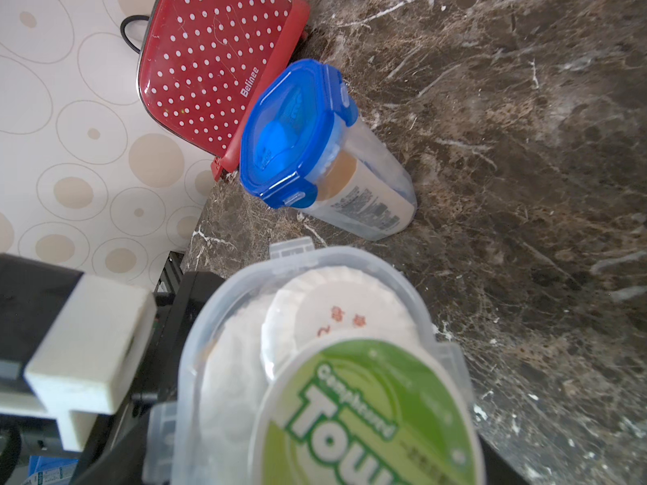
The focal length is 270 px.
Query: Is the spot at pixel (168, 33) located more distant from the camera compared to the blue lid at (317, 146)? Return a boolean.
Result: true
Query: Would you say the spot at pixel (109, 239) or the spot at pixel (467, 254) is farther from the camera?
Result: spot at pixel (109, 239)
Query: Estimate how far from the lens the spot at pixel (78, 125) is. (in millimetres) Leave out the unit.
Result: 446
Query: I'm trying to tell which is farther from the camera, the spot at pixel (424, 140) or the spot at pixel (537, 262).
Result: spot at pixel (424, 140)
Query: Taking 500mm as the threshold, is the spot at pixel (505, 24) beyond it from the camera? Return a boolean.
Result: false
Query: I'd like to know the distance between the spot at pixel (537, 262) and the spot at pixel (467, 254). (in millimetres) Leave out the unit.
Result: 42
